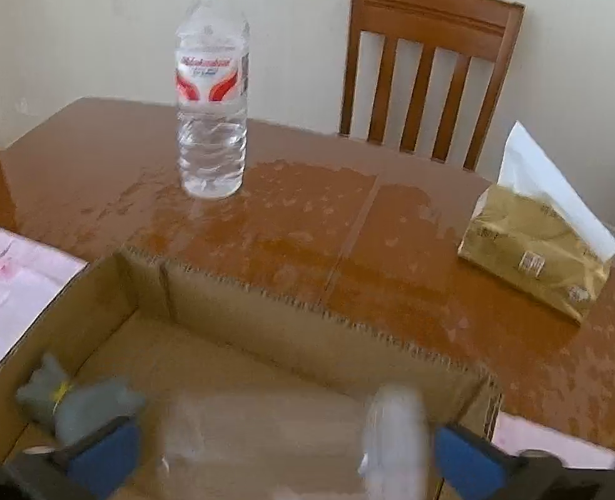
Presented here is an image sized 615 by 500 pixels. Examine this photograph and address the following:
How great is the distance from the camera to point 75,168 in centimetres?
48.6

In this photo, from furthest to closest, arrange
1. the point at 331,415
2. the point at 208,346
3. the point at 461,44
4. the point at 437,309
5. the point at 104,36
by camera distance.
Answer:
the point at 104,36 > the point at 461,44 > the point at 437,309 > the point at 208,346 > the point at 331,415

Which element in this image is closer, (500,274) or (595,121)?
(500,274)

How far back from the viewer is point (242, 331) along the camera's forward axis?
0.289 meters

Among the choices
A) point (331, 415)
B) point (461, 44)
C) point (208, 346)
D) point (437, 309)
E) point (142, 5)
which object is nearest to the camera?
point (331, 415)

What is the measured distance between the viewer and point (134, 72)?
4.355ft

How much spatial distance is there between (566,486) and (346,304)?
28.8 centimetres

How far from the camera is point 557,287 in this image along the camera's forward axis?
354mm

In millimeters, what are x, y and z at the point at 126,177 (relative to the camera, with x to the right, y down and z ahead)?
(-193, -83, 473)

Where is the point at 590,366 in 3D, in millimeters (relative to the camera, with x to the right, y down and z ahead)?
(237, 88, 327)

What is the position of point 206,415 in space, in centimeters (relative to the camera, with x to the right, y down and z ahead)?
(-6.2, 10.0, 26.7)

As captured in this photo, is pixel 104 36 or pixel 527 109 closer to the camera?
pixel 527 109

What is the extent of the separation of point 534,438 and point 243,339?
0.696ft

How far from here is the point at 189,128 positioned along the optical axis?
1.309 ft

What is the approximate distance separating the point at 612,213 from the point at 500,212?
0.980 meters

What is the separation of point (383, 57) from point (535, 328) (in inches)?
33.33

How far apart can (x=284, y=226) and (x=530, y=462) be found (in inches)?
13.97

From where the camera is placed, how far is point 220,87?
0.370m

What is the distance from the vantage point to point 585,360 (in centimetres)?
33.1

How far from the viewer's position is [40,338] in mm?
239

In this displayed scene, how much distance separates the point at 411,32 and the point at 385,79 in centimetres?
13.6

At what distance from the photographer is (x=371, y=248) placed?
410 millimetres

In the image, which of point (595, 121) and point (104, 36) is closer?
point (595, 121)
